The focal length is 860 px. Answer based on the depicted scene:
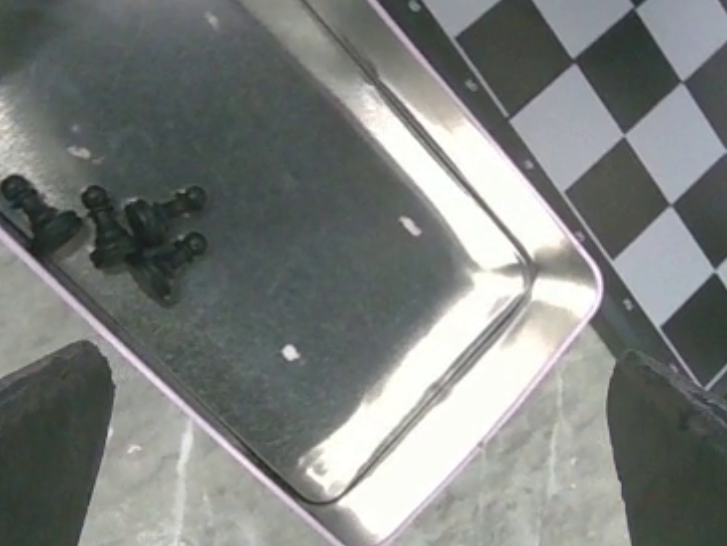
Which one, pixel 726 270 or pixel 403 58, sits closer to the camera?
pixel 403 58

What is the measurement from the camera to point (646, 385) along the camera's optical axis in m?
0.12

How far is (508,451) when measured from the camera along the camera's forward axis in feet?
1.03

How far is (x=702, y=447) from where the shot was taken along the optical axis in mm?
101

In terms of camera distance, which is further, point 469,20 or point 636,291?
point 636,291

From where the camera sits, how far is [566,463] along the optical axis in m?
0.32

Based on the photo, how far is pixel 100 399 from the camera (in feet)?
0.48

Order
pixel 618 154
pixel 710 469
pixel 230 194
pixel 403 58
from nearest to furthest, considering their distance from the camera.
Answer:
pixel 710 469 → pixel 403 58 → pixel 230 194 → pixel 618 154

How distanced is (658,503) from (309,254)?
7.14 inches

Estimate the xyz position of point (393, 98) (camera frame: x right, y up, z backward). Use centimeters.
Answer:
(1.0, 5.7, -28.2)

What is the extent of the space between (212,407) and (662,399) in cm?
18.6

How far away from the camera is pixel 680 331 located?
31.4 centimetres

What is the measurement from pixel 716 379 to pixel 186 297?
0.645ft

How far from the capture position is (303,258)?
0.932 ft

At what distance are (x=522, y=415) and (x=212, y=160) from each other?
143mm

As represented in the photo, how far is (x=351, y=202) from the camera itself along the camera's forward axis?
28.7cm

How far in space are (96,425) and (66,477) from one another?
14 mm

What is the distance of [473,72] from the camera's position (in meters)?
0.28

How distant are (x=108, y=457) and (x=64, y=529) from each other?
0.482 feet

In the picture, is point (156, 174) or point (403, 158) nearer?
point (156, 174)

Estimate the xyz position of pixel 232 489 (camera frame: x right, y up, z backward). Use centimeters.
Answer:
(-4.3, -7.0, -28.4)

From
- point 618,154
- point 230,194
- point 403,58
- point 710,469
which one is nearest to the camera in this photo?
point 710,469

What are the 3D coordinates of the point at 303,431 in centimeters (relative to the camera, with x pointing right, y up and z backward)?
(-1.9, -5.2, -28.7)
